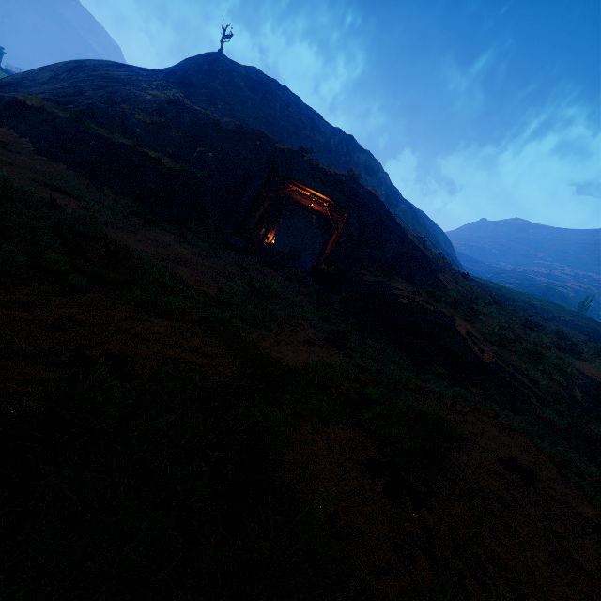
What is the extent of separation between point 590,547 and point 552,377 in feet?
30.7

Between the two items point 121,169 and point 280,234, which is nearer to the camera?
point 121,169

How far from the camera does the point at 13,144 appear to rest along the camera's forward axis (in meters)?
12.4

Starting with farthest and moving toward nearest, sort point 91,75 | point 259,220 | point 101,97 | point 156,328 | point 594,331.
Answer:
1. point 594,331
2. point 91,75
3. point 101,97
4. point 259,220
5. point 156,328

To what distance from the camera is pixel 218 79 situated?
3959 centimetres

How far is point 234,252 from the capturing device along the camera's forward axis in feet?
49.4

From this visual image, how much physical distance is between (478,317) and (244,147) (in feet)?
58.8

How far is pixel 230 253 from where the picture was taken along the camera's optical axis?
14.3 m

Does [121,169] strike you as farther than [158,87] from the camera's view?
No

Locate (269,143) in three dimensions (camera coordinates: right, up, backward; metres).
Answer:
(-2.32, 11.60, -22.16)

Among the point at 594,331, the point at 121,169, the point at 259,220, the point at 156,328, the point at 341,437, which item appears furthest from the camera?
the point at 594,331

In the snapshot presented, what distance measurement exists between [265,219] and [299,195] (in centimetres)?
259

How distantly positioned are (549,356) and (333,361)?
1138 centimetres

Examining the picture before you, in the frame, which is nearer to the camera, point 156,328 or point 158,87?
point 156,328

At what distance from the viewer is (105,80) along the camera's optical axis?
28719 mm

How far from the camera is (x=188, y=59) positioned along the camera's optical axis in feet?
135

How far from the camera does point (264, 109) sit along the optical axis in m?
40.3

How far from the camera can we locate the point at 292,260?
23.7 m

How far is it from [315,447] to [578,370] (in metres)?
15.0

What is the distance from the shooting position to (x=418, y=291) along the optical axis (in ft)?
43.6

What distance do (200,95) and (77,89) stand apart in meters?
15.7

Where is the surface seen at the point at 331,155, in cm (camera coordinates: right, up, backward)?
(483, 2228, -4616)

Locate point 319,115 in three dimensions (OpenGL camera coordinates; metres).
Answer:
(2.97, 28.52, -46.44)
